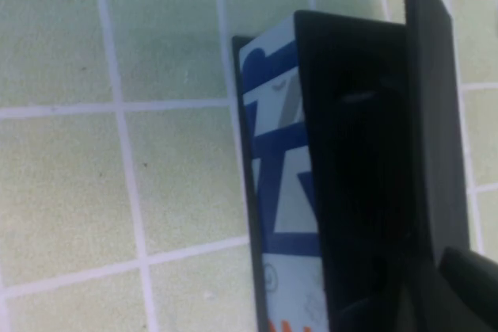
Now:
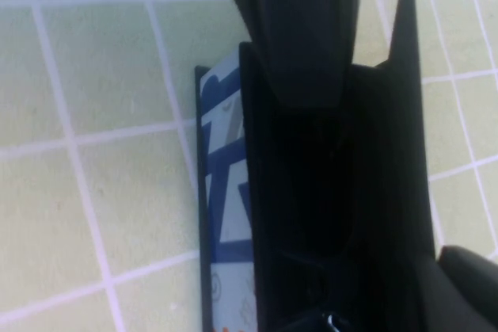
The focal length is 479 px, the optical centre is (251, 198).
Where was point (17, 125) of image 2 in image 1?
[64, 82]
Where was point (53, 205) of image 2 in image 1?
[94, 173]
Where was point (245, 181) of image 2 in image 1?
[308, 169]
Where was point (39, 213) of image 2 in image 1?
[79, 180]
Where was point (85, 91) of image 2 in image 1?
[138, 54]
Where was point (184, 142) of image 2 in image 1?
[235, 121]
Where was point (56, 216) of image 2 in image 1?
[96, 185]
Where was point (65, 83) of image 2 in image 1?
[118, 43]
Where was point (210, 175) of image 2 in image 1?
[258, 159]
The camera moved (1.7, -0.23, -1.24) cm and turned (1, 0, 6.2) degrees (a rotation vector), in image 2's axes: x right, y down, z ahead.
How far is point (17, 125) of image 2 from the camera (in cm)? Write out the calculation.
Match in image 1: (64, 82)
Lens distortion: small
With the camera's turn undone = (64, 82) rotated by (-1, 0, -6.2) degrees = (54, 112)
Disparity in x = 54 - 17 = 37 px
Pixels from centre = 54 - 251 = -197 px
Depth = (focal length * move right - pixels from centre * move ahead) / disparity = (479 * 1.7 - (-197) * (-1.24)) / 37 = (814.3 - 244.28) / 37 = 570.02 / 37 = 15.4 cm
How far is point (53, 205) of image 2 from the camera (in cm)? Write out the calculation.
Match in image 1: (94, 173)
Lens distortion: small
With the camera's turn undone = (94, 173) rotated by (-1, 0, -6.2) degrees = (93, 198)
Disparity in x = 93 - 53 = 40 px
Pixels from centre = 93 - 251 = -158 px
Depth = (focal length * move right - pixels from centre * move ahead) / disparity = (479 * 1.7 - (-158) * (-1.24)) / 40 = (814.3 - 195.92) / 40 = 618.38 / 40 = 15.5 cm
